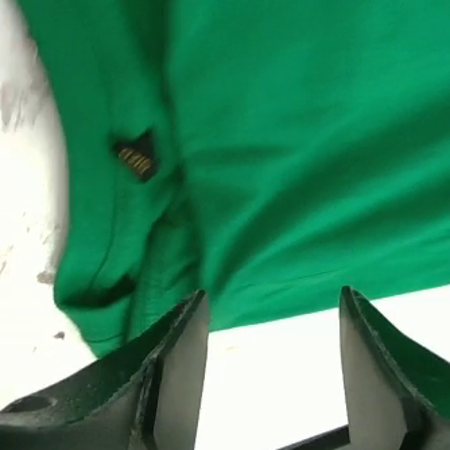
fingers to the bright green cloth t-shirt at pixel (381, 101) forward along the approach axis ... 7 centimeters
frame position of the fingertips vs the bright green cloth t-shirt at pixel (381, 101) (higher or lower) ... Lower
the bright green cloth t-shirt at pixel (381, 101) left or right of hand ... Right
